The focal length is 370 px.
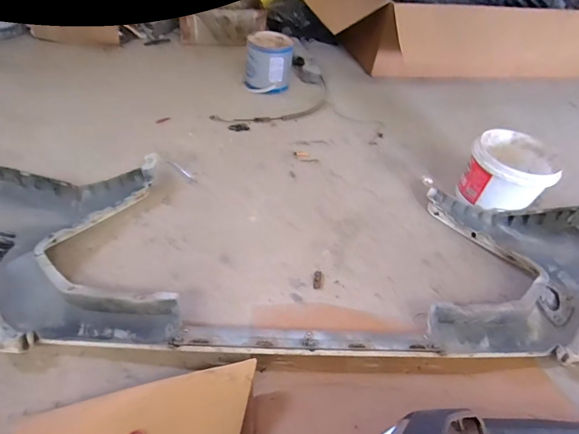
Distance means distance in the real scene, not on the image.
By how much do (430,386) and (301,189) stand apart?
51.2cm

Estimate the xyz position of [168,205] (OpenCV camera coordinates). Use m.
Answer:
(-0.277, -0.026, 0.828)

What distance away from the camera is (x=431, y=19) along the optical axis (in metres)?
1.271

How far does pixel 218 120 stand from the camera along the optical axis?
3.603 ft

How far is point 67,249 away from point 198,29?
45.12 inches

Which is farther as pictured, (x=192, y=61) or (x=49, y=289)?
(x=192, y=61)

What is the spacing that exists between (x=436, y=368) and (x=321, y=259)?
284 mm

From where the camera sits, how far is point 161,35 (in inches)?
61.81

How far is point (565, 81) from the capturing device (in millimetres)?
1373

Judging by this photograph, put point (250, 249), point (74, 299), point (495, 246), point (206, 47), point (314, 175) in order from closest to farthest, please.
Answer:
point (74, 299) → point (250, 249) → point (495, 246) → point (314, 175) → point (206, 47)

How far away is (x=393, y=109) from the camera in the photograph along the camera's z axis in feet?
4.119

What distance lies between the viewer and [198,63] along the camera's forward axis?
55.27 inches

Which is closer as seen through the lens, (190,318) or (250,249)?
(190,318)

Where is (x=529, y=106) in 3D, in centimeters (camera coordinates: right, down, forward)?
(91.3, -42.3, 145.0)

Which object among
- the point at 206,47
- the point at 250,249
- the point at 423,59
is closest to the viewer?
the point at 250,249

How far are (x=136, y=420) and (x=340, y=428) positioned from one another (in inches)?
11.38

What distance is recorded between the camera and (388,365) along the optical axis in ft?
2.047

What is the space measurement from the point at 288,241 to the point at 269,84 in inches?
26.45

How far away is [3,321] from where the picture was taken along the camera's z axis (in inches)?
22.62

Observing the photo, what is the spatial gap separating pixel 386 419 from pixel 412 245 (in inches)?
15.54

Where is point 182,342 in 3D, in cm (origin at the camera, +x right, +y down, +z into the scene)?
(-16.9, 19.7, 57.1)

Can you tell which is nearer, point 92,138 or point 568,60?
point 92,138

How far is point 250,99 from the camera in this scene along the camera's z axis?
120.8cm
